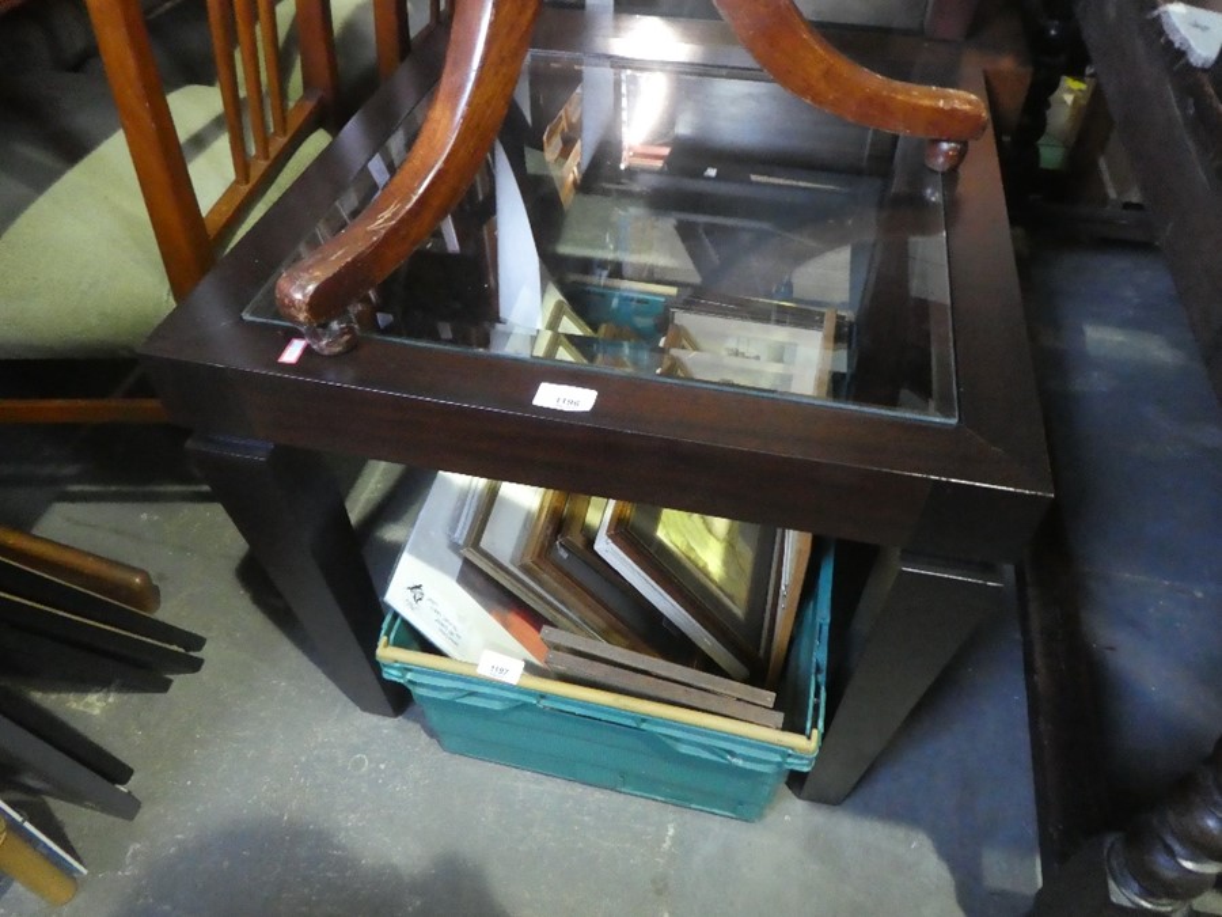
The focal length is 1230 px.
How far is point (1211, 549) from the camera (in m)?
1.186
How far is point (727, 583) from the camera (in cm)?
108.8
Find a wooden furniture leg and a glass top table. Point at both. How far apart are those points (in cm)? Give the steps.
Wooden furniture leg: at (304, 556), depth ≈ 94.8 cm
Glass top table: at (651, 341), depth ≈ 88.4 cm
Gap in the image plane ≈ 30.8 cm
Depth gap = 94.8 − 88.4 = 6.4 cm
Total distance = √(gap in the image plane² + depth gap²) = √(30.8² + 6.4²) = 31.5 cm
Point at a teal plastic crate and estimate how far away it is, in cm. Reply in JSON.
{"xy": [626, 720], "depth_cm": 98.9}
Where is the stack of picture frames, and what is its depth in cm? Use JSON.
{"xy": [606, 591], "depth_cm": 105.3}
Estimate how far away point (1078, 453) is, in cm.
127.0
